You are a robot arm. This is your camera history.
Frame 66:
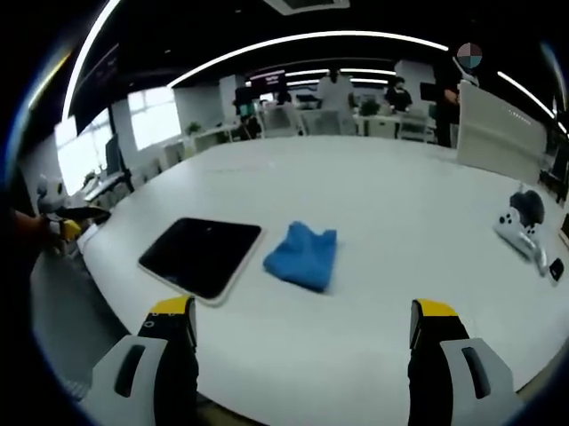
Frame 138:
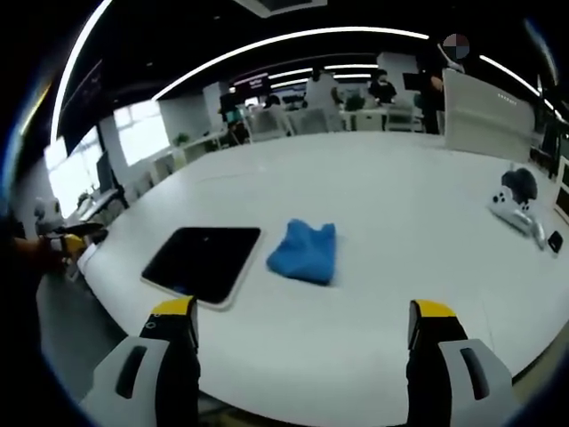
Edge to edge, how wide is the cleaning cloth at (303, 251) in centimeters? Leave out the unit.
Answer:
8.4
